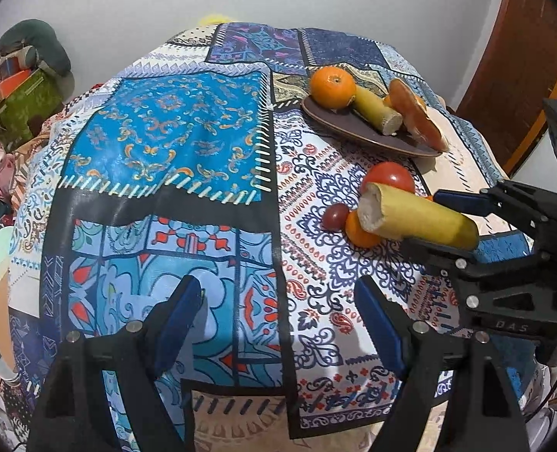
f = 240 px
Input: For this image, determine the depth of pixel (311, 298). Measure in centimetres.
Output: 15.3 centimetres
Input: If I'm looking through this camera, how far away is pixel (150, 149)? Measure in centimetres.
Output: 19.4 centimetres
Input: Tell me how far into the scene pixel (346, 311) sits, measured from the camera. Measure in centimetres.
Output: 14.9 centimetres
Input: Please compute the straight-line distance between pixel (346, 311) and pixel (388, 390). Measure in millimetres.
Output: 63 millimetres
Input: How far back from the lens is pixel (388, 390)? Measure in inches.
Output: 4.3 inches
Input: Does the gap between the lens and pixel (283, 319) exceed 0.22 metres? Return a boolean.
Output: false
